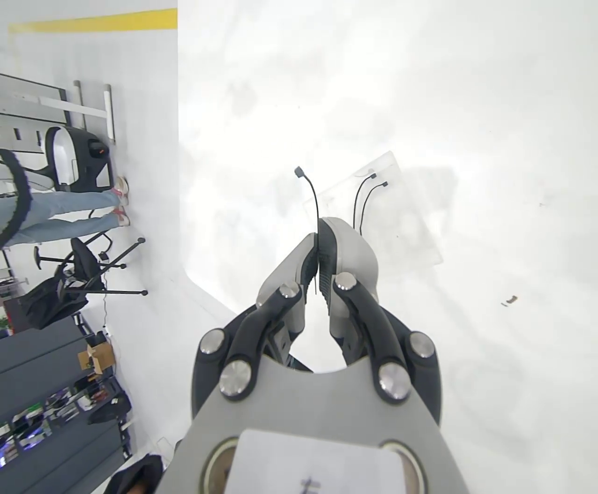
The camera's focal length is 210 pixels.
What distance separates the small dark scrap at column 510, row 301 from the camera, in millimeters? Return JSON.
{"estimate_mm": 169}
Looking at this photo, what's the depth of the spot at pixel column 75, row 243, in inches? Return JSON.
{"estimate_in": 70.3}
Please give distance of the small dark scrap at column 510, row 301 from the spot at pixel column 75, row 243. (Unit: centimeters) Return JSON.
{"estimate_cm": 275.4}
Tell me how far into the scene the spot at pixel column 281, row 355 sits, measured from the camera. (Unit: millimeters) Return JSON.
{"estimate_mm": 80}
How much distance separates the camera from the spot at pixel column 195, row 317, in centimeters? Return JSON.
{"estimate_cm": 190.6}
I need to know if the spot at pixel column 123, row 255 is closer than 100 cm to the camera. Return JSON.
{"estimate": false}
